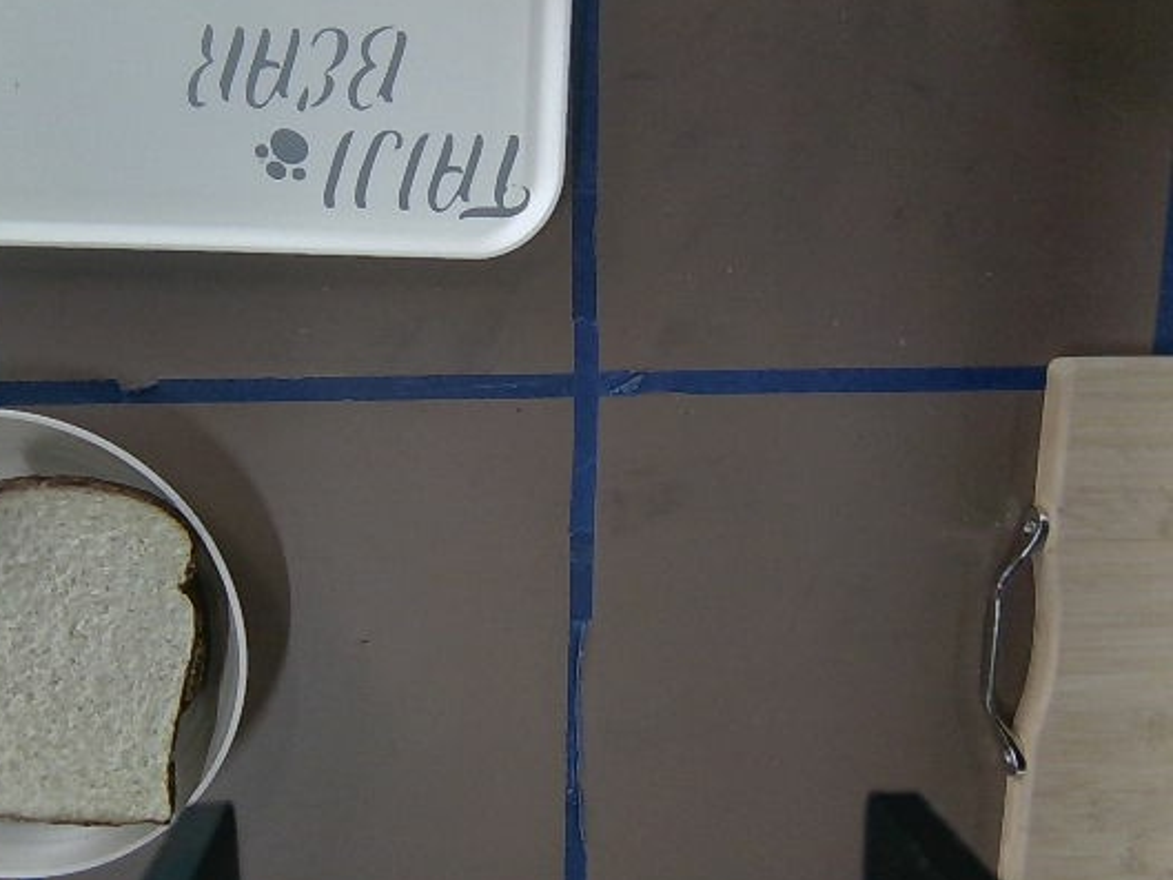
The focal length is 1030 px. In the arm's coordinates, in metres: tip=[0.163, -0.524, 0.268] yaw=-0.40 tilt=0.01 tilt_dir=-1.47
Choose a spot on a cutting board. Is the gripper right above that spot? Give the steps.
Cutting board: at (1087, 836)
Spot straight below the gripper: (494, 509)
Offset right in the picture ≈ 0.251 m
Offset up in the picture ≈ -0.148 m
Picture right, in the arm's axes = (cos(yaw), sin(yaw)) = (cos(-0.40), sin(-0.40)) = (0.921, -0.389)
Picture up, in the arm's axes = (-sin(yaw), cos(yaw)) = (0.389, 0.921)
Move = offset right · picture right + offset up · picture up = 0.251 · (0.921, -0.389) + (-0.148) · (0.389, 0.921) = (0.174, -0.234) m
New position = tip + move = (0.163, -0.524) + (0.174, -0.234) = (0.337, -0.758) m
Length of the move = √(0.174² + (-0.234)²) = 0.292 m
Lined up (within 0.02 m)? 0.292 ≥ 0.02, so no
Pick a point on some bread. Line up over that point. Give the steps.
Bread: at (56, 628)
Spot straight below the gripper: (494, 509)
Offset right in the picture ≈ -0.167 m
Offset up in the picture ≈ -0.032 m
Picture right, in the arm's axes = (cos(yaw), sin(yaw)) = (cos(-0.40), sin(-0.40)) = (0.921, -0.389)
Picture up, in the arm's axes = (-sin(yaw), cos(yaw)) = (0.389, 0.921)
Move = offset right · picture right + offset up · picture up = -0.167 · (0.921, -0.389) + (-0.032) · (0.389, 0.921) = (-0.166, 0.035) m
New position = tip + move = (0.163, -0.524) + (-0.166, 0.035) = (-0.003, -0.489) m
Length of the move = √((-0.166)² + 0.035²) = 0.170 m
Already lined up (within 0.02 m)? 0.170 ≥ 0.02, so no
